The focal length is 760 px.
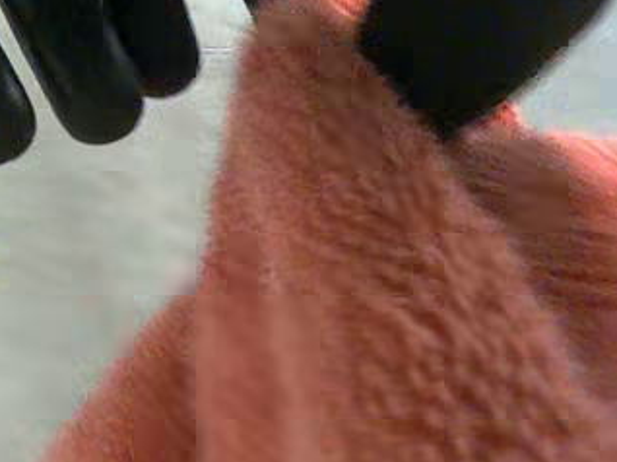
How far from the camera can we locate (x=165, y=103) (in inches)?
26.11

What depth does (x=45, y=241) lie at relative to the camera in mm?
585

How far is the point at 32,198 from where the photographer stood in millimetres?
586

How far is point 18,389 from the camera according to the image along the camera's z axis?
1.819ft

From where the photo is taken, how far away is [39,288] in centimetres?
57.6

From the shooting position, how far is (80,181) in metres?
0.609

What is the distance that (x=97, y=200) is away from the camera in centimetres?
61.3

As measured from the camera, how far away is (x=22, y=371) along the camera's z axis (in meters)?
0.558

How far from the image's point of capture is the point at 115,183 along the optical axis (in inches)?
24.56
